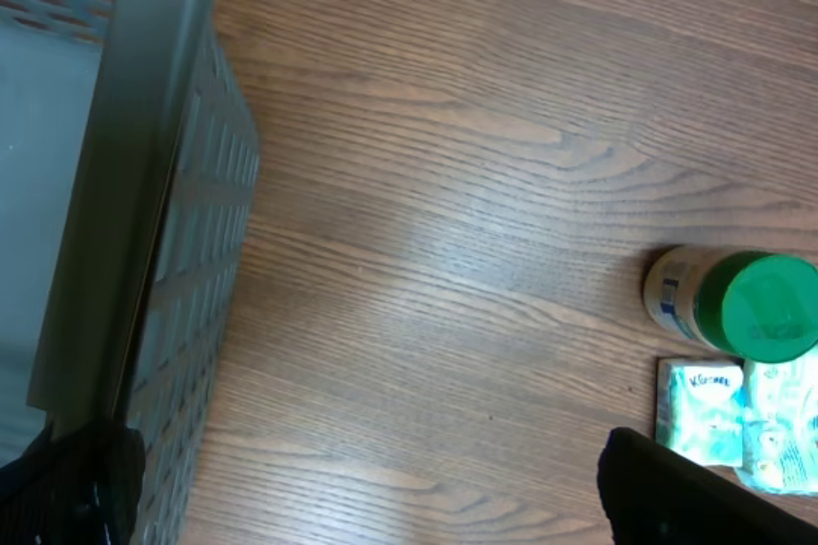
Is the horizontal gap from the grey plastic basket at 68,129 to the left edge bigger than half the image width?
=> no
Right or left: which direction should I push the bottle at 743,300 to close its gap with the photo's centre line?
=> left
